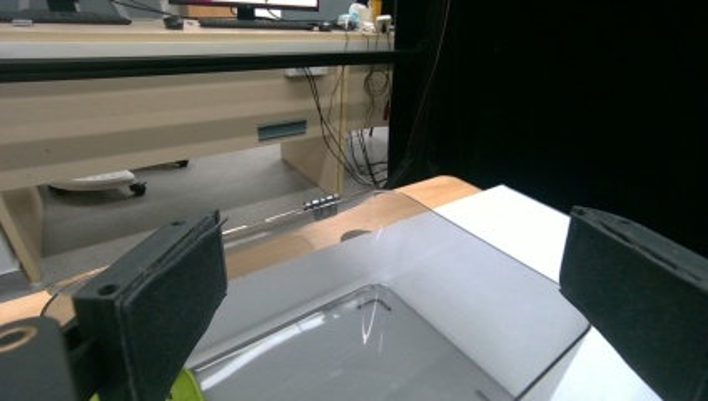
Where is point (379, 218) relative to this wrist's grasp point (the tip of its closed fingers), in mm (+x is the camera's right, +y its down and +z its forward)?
(11, 7, 189)

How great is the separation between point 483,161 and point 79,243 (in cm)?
160.2

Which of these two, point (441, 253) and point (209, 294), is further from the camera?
point (441, 253)

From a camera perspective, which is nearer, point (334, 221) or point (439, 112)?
point (334, 221)

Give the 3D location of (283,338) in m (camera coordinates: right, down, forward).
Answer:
(-0.056, 0.106, 0.278)

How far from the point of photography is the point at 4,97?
0.948 m

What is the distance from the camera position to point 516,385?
0.830 ft

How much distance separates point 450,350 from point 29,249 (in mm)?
1422

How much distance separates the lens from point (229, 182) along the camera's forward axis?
1.851 m

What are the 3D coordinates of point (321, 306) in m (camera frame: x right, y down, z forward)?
(-0.029, 0.091, 0.309)

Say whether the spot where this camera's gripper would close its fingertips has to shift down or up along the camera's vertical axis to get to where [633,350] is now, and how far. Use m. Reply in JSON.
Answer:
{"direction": "down", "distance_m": 0.024}

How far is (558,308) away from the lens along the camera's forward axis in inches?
7.86

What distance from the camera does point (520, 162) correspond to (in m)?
1.339

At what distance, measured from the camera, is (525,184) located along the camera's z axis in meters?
1.345

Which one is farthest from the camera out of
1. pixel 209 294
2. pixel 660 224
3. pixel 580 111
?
pixel 580 111

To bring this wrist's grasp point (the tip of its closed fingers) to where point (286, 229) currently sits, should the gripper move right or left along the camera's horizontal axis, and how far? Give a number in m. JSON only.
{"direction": "left", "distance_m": 0.058}

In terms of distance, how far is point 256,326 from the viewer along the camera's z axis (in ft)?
0.931

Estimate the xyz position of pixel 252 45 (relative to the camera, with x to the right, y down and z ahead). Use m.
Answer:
(-0.342, -0.515, 1.205)

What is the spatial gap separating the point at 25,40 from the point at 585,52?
1.510 m

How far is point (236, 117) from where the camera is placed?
1.332 meters

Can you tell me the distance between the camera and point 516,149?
4.389ft

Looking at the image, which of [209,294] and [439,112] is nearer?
[209,294]

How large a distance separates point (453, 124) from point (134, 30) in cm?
115.1

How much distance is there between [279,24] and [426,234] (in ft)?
4.671

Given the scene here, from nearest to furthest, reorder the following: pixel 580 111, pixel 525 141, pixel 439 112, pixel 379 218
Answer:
1. pixel 379 218
2. pixel 580 111
3. pixel 525 141
4. pixel 439 112

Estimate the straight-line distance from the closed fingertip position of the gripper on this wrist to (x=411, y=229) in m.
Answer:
0.178

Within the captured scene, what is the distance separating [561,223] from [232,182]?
5.449 feet
